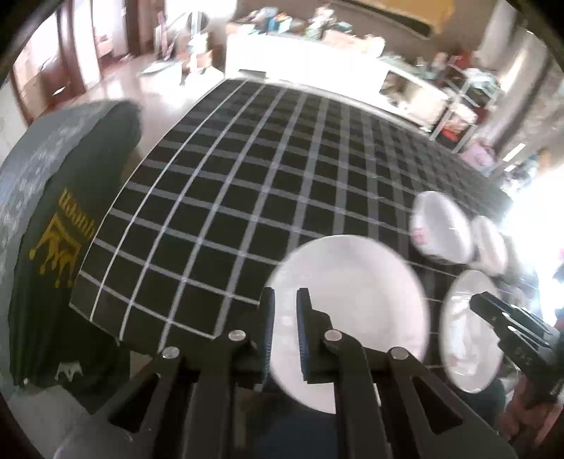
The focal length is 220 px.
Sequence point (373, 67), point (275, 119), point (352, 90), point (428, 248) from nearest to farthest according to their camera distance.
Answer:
point (428, 248) < point (275, 119) < point (373, 67) < point (352, 90)

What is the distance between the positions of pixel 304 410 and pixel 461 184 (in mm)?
596

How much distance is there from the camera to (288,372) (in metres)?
0.169

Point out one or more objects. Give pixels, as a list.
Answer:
- flowered plate [465,328]

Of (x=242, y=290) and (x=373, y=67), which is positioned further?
(x=373, y=67)

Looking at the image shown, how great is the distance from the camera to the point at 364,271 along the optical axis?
0.232 metres

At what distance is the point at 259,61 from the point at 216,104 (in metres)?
1.217

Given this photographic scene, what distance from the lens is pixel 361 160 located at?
0.354 meters

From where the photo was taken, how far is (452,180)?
0.406 m

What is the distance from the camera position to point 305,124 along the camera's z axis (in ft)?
1.231

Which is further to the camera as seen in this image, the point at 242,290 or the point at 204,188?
the point at 204,188

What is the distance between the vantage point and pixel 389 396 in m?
0.053

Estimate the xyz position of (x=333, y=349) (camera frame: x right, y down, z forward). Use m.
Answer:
(0.018, 0.041, 0.069)

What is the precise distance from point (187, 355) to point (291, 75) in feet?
5.378

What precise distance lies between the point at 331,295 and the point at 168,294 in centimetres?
17.5

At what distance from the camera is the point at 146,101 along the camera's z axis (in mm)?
1015

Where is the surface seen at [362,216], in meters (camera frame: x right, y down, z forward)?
(0.110, -0.029, 0.294)

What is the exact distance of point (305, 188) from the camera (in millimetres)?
299
